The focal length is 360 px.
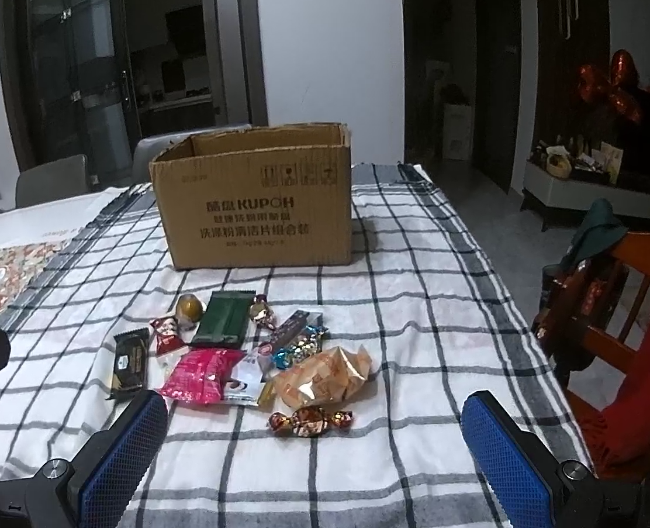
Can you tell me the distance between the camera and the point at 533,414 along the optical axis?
0.786 ft

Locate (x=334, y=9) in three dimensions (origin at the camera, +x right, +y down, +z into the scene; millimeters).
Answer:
(45, -1050, 1213)

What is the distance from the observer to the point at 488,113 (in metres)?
2.858

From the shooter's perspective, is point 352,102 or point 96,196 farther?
point 352,102

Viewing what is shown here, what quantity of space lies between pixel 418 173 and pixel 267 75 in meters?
0.977

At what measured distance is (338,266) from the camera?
445mm

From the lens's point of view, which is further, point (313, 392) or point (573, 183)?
point (573, 183)

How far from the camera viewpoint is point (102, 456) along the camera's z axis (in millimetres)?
64

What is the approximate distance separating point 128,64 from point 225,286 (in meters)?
1.645

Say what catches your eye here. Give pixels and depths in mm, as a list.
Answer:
- green packet (225,318): 349 mm
- black bar (131,365): 297 mm
- orange crinkly bag (324,377): 250 mm
- wrapped candy (310,421): 238 mm
- pink packet (201,377): 267 mm

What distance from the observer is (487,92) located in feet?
9.259

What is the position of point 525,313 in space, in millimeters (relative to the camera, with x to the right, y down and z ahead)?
(893, 209, 1420)

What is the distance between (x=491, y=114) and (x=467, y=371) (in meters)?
3.229

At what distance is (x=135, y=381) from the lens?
10.99 inches

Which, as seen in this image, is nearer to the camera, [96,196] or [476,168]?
[96,196]

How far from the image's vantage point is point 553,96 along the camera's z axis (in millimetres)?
1936

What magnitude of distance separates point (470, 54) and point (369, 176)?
10.573 ft

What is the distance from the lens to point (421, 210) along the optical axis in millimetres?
580
